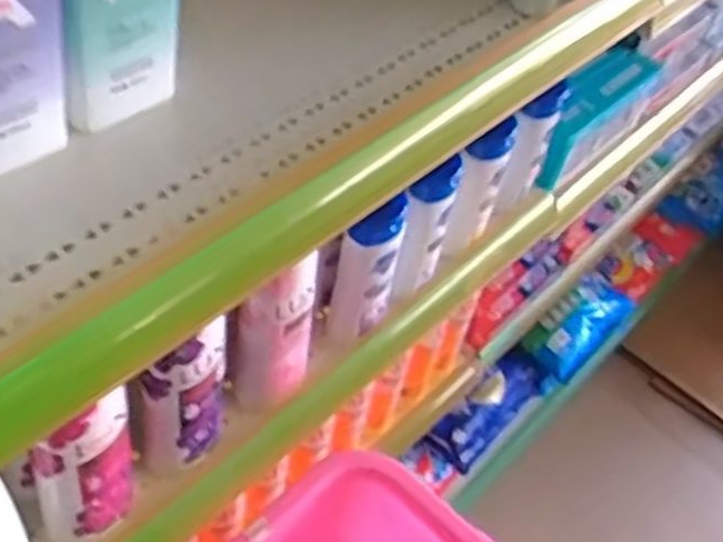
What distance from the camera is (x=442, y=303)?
89.9cm

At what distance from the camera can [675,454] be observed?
1.793 meters

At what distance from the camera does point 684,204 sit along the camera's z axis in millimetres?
1918

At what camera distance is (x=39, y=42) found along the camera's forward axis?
43.6 cm

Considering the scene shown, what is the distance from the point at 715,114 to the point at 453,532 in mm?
1079

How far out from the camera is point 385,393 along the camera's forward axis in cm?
103.7

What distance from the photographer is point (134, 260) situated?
0.459 metres

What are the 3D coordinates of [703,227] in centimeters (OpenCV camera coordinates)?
(71.9, -10.3, 195.0)

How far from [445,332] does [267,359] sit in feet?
1.380

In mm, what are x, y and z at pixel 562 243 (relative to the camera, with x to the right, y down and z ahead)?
(290, -45, 1320)

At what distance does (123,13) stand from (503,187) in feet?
1.551

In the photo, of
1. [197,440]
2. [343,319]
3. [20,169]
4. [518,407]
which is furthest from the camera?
[518,407]

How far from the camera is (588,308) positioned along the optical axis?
5.286 feet

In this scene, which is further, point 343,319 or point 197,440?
point 343,319

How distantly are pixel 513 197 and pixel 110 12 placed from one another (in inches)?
21.22

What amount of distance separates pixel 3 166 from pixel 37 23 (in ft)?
0.292

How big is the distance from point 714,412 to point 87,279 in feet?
5.381

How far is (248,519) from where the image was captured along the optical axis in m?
0.905

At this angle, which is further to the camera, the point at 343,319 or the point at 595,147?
the point at 595,147

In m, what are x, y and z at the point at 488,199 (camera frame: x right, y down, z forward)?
(0.119, -0.071, 0.847)

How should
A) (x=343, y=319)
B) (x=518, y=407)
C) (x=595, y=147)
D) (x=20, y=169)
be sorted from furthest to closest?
(x=518, y=407)
(x=595, y=147)
(x=343, y=319)
(x=20, y=169)

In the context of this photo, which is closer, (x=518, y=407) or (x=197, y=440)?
(x=197, y=440)

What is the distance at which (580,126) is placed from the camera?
0.971m
